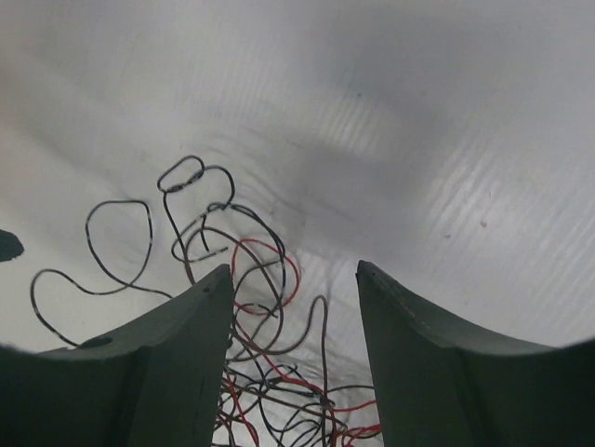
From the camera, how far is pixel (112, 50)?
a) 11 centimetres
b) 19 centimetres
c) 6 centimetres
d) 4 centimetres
b
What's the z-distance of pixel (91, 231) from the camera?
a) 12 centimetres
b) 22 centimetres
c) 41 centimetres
b
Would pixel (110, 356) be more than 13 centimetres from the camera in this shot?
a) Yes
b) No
b
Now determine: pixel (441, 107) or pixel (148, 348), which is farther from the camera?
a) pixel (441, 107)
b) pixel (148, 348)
a
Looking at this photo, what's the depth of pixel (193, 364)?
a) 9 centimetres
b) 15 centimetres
a
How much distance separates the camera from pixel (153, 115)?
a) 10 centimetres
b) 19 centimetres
b
